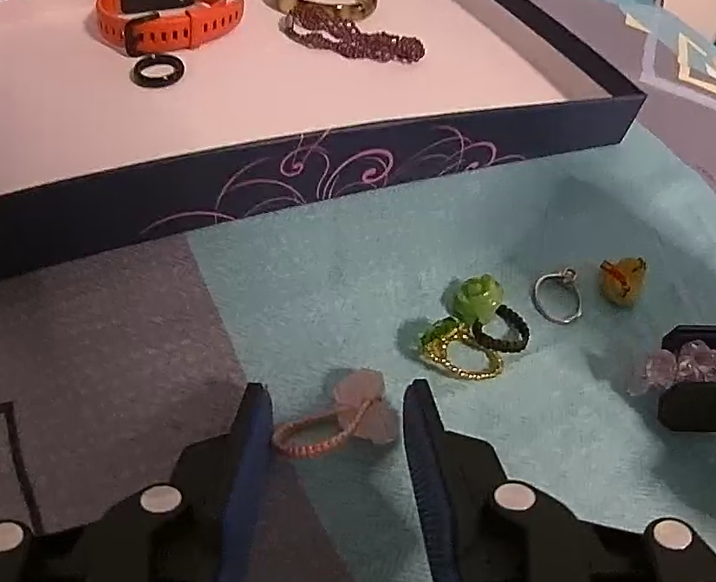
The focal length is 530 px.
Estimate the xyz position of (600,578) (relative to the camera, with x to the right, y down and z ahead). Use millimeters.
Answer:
(36, 43, 66)

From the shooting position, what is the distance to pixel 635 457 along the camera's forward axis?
0.140m

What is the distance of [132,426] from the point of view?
120 mm

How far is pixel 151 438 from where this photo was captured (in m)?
0.119

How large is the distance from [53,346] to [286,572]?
84 mm

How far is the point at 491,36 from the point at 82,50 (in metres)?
0.228

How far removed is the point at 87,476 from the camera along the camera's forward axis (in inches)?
4.31

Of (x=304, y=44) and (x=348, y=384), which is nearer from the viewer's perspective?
(x=348, y=384)

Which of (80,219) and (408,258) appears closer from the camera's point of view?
(80,219)

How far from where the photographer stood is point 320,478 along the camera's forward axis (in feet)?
0.402

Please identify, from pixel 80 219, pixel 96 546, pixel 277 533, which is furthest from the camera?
pixel 80 219

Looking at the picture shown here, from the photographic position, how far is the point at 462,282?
0.552 ft

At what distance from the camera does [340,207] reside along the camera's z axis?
17.7 centimetres

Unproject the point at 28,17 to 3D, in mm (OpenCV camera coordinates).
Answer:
(-174, -143, 215)

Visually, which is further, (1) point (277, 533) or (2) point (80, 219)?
(2) point (80, 219)

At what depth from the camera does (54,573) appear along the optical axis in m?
0.063

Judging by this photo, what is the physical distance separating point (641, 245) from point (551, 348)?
0.255 ft

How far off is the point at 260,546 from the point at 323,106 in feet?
0.546

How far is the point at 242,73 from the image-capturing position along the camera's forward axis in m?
0.213

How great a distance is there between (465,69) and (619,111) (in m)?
0.082

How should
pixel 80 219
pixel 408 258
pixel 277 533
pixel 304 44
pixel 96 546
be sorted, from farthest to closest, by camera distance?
pixel 304 44 → pixel 408 258 → pixel 80 219 → pixel 277 533 → pixel 96 546

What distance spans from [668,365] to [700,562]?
101mm

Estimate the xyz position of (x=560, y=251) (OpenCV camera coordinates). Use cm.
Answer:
(7.4, -1.4, 18.6)
